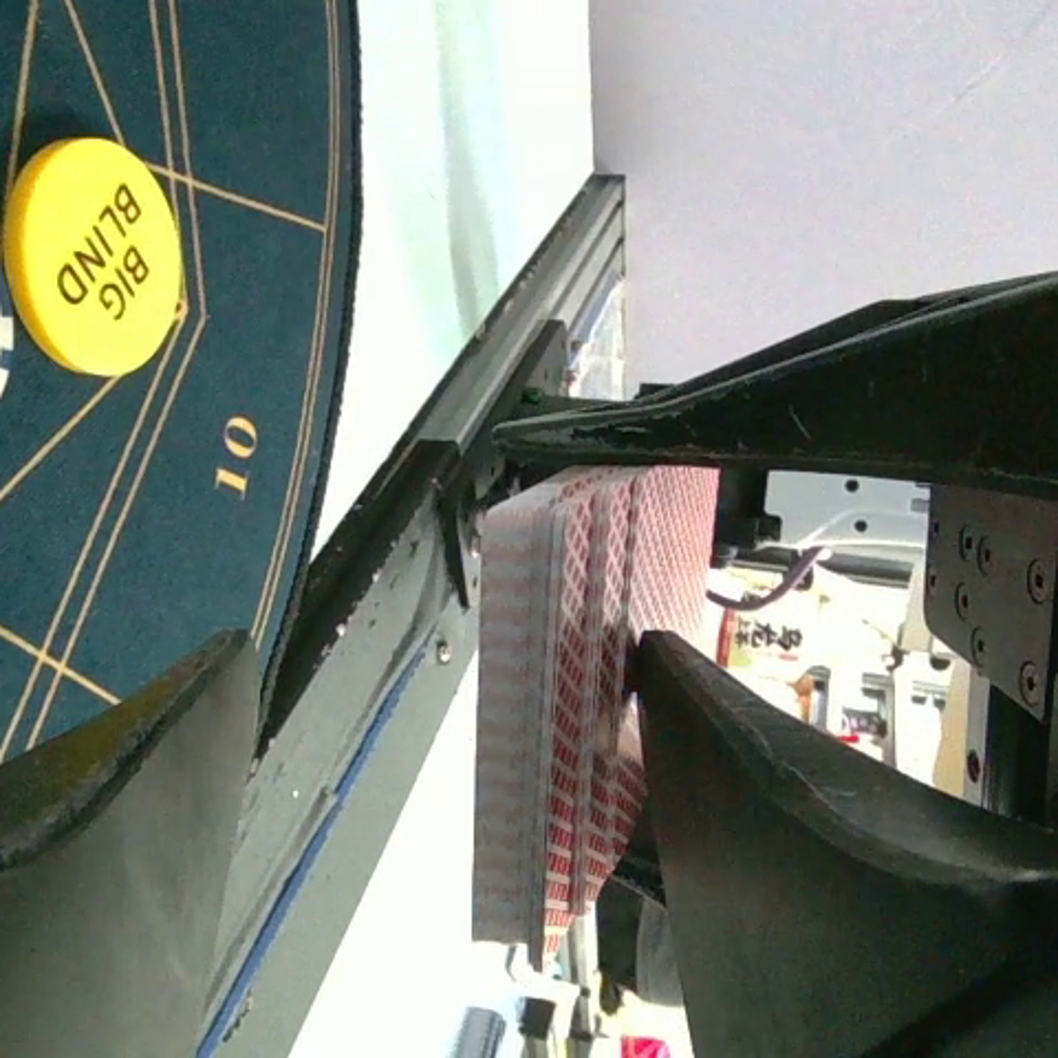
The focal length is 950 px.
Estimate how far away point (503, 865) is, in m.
0.120
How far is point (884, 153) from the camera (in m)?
0.650
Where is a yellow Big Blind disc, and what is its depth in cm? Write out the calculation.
Pixel: (93, 241)
Edge pixels: (92, 139), (92, 373)
Size in pixels = 373 - 139 = 234 px
True size ~ 4.9 cm
Depth = focal length * true size / size in pixels = 950 * 4.9 / 234 = 19.9 cm
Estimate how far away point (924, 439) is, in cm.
11.0
